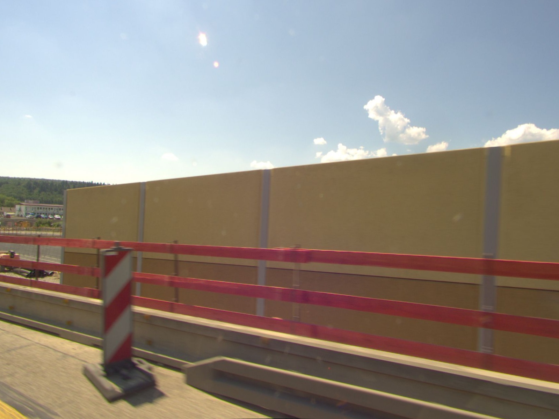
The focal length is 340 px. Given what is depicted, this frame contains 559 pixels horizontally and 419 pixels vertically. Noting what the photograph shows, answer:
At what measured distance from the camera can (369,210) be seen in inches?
297

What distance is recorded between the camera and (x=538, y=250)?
606cm

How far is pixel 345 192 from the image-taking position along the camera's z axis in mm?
7865

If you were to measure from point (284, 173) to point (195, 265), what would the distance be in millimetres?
3907

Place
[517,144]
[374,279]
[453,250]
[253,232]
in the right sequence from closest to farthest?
[517,144]
[453,250]
[374,279]
[253,232]

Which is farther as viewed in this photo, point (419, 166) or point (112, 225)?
point (112, 225)

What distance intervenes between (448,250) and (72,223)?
44.8ft

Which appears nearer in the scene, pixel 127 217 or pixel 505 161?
pixel 505 161

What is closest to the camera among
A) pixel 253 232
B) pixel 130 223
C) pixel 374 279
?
pixel 374 279

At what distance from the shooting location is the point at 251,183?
9266 mm

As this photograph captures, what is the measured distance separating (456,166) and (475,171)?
35 cm

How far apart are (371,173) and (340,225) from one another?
51.7 inches

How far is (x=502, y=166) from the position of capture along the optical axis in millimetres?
6391

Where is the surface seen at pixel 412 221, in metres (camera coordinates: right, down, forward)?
(2.72, 0.25, 7.13)

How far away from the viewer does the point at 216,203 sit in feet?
32.3

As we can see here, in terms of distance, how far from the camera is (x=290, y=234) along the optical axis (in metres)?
8.56

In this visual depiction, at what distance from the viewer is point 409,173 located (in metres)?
7.19

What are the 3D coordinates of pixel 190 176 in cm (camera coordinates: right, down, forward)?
(-271, -95, 1037)

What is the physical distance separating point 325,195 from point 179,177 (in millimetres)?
4959

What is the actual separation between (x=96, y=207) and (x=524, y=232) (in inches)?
517

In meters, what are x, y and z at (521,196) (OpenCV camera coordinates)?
(4.30, -0.23, 6.23)

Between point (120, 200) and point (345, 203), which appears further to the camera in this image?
point (120, 200)

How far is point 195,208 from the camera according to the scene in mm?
10242
